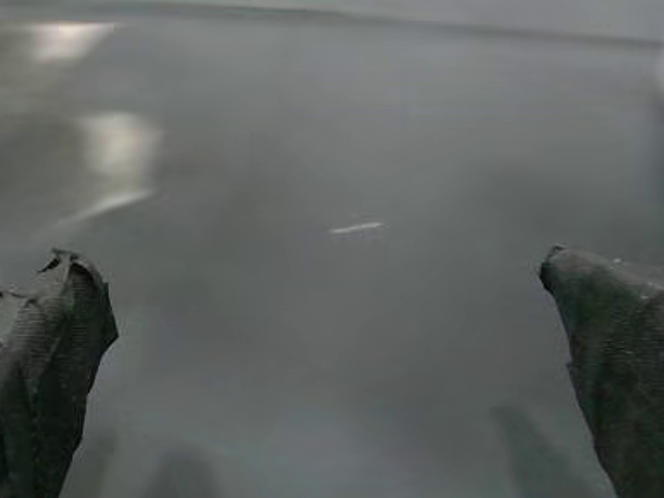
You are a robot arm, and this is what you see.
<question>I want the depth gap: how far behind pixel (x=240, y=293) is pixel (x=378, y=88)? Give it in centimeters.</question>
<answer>6.0</answer>
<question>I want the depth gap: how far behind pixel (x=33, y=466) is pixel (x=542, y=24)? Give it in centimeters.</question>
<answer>15.5</answer>
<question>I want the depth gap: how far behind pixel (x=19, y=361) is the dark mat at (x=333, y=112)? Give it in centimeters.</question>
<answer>12.8</answer>
